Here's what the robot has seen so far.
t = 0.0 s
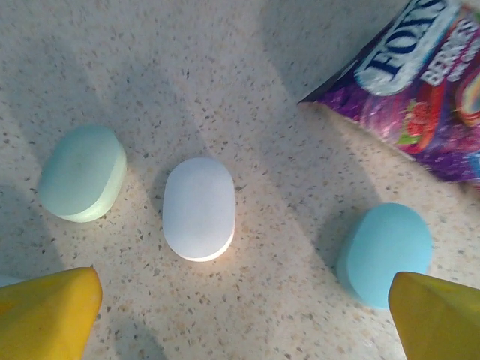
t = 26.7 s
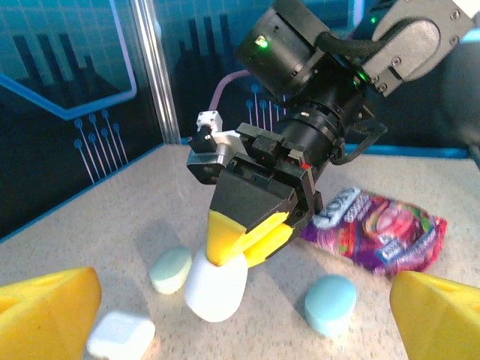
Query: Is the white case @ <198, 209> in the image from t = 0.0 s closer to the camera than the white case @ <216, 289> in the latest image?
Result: yep
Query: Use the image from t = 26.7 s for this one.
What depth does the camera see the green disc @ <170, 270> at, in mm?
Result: 331
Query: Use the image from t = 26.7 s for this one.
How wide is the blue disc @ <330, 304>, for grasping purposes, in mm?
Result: 42
